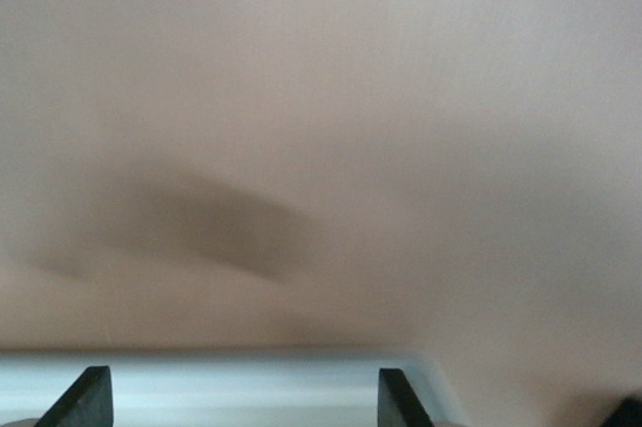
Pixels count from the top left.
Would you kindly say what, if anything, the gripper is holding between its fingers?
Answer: Nothing.
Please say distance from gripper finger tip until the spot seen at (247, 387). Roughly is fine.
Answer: 73 millimeters
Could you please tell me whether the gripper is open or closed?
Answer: It is open.
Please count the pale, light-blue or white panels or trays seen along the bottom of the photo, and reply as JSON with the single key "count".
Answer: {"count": 1}
